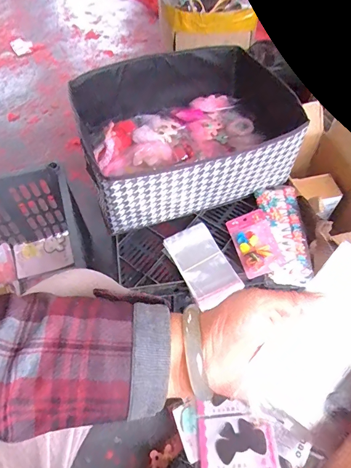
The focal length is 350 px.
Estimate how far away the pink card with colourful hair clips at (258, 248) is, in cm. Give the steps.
Opposite edges: (243, 215), (268, 273)
Actual size ≈ 12.7 cm
Apparent size = √((268 − 243)² + (273 − 215)²) = 63 px
Depth = focal length × actual size / apparent size = 350 × 12.7 / 63 = 70.6 cm
